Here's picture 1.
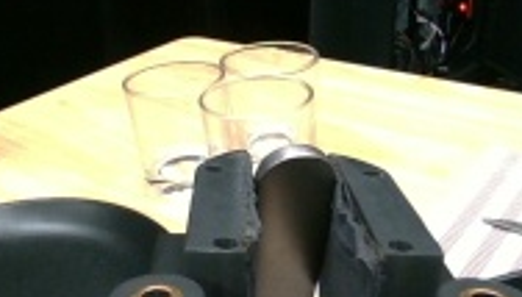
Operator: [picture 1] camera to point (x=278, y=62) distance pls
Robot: The depth is 479 mm.
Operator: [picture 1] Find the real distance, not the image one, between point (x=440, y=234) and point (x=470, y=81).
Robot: Around 1816 mm, point to point.
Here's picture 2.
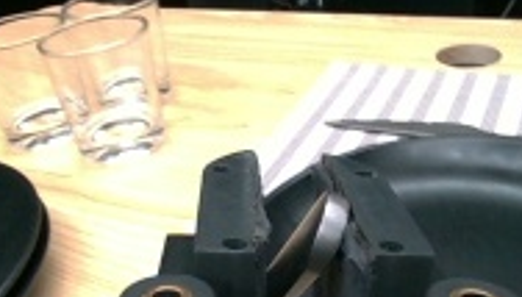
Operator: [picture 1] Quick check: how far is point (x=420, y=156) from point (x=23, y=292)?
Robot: About 306 mm.
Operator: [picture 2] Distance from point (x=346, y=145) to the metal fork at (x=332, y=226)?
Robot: 304 mm
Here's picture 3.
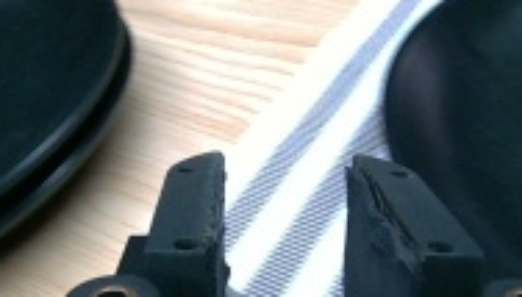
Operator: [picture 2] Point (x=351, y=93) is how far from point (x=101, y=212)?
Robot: Just about 208 mm.
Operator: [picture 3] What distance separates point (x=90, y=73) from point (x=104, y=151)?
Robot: ~34 mm
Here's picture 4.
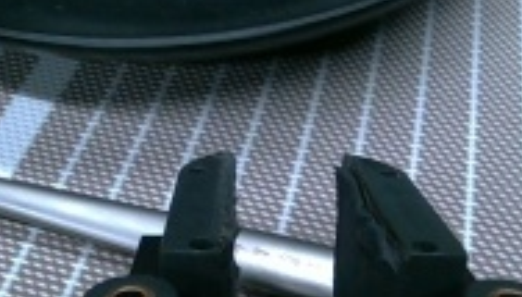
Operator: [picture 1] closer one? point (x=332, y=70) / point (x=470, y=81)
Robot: Point (x=332, y=70), it seems.
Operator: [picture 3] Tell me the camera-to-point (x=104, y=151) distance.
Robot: Around 234 mm.
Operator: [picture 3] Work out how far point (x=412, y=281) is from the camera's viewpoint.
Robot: About 75 mm from the camera.
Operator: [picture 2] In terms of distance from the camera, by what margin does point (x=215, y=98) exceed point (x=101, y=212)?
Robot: Around 121 mm, I think.
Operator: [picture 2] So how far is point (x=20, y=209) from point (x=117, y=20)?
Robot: That's roughly 173 mm.
